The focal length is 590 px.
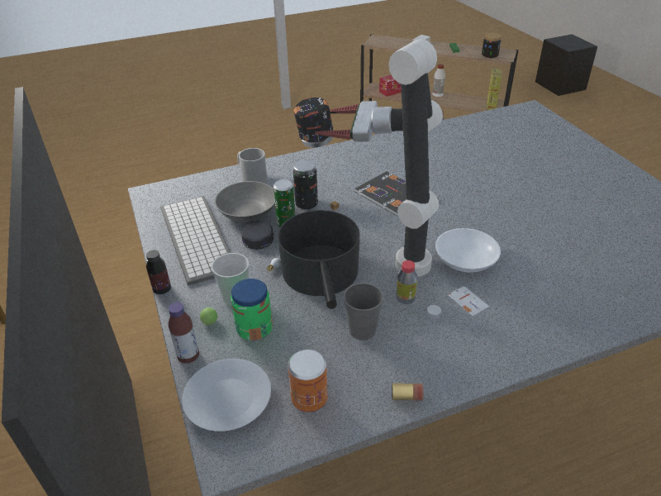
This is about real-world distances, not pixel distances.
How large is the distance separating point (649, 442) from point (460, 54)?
1.817 m

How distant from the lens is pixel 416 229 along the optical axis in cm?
140.5

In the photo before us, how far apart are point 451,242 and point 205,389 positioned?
736 millimetres

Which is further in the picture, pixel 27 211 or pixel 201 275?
pixel 201 275

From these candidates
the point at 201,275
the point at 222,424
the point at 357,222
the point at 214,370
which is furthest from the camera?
the point at 357,222

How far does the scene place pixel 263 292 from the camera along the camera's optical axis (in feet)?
4.178

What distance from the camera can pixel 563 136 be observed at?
201.2 cm

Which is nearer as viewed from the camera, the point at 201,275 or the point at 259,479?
the point at 259,479

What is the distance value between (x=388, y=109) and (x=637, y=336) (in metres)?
0.757

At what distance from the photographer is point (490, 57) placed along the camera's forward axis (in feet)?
9.009

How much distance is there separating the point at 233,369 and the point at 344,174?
0.815m

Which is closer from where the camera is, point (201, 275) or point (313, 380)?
point (313, 380)

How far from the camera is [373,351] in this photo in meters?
1.295

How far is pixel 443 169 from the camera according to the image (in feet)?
6.119

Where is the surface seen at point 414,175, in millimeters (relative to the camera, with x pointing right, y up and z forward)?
(187, 161, 1320)

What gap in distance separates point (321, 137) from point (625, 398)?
5.231 feet

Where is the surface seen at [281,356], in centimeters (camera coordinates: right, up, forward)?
(-10.7, -23.7, 128.9)

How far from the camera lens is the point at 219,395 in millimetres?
1208

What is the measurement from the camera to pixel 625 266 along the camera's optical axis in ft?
4.900

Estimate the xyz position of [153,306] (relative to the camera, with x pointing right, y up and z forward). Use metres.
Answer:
(-0.791, -0.260, 2.642)

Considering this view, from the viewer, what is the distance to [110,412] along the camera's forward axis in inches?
60.97

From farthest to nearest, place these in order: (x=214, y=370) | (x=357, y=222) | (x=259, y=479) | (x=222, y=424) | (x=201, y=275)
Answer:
(x=357, y=222)
(x=201, y=275)
(x=214, y=370)
(x=222, y=424)
(x=259, y=479)

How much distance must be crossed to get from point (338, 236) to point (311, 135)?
0.908 ft
